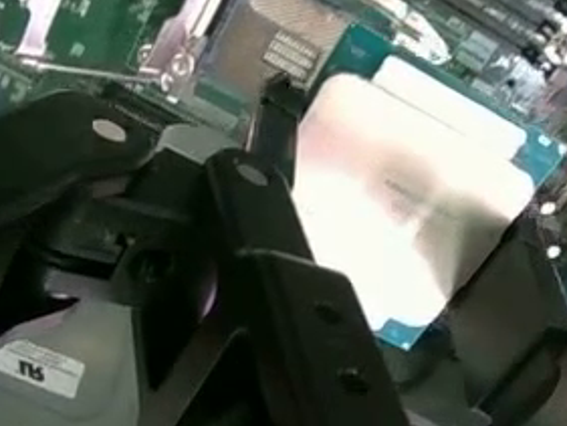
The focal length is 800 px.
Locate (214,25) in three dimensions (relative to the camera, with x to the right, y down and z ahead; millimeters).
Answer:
(-25, -69, 298)

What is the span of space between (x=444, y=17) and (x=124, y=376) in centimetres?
16.9

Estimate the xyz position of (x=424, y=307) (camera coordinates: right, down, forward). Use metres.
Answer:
(0.027, 0.018, 0.150)

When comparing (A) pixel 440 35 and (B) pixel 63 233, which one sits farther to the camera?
(A) pixel 440 35

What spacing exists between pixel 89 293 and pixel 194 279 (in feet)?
0.048

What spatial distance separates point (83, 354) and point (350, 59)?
0.141 metres

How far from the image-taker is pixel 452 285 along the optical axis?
5.92 inches

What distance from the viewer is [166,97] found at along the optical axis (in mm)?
310

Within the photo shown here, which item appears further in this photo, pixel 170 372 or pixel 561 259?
pixel 561 259

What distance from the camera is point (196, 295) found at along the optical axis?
0.110m

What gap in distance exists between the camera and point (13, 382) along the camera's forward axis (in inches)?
8.92

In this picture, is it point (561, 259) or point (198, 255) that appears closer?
point (198, 255)

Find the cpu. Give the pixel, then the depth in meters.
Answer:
[410, 180], 0.150 meters

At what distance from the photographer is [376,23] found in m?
0.295

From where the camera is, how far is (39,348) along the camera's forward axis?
0.794ft

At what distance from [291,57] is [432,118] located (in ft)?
0.524

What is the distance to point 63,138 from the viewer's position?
10.7 cm

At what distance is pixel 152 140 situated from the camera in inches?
4.61
